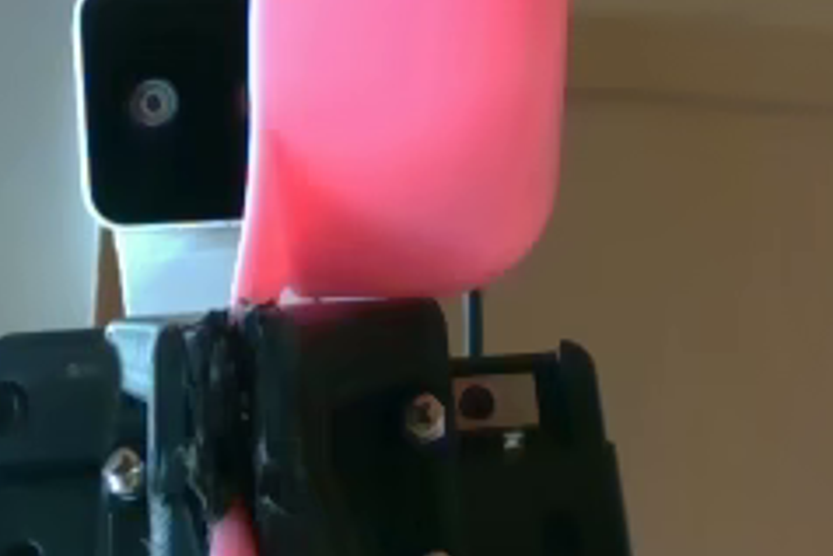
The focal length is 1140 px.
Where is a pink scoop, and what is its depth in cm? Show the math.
Pixel: (404, 75)
Edge pixels: (253, 23), (560, 40)
Size in the image = √((560 - 253)² + (40 - 23)²) = 307 px
Real size ≈ 3.3 cm
Distance = focal length · real size / size in the image = 1140 · 3.3 / 307 = 12.3 cm
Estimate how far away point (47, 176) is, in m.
2.20
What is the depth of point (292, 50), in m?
0.12
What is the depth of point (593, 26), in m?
0.90
